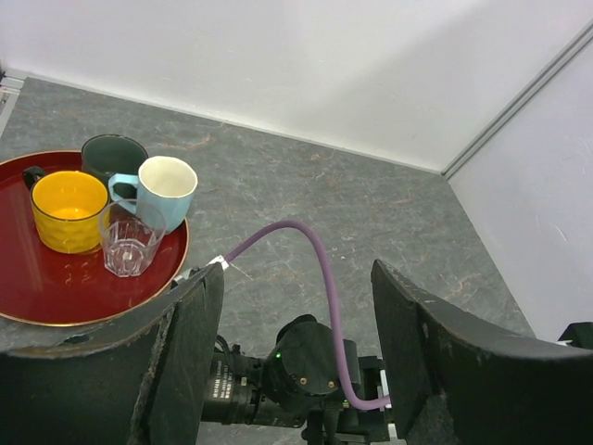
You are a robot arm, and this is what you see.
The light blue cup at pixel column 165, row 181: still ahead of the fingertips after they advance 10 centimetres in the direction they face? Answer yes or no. yes
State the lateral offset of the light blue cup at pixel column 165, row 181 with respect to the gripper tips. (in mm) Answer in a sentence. The off-center distance of the light blue cup at pixel column 165, row 181 from the gripper centerline is 200 millimetres to the left.
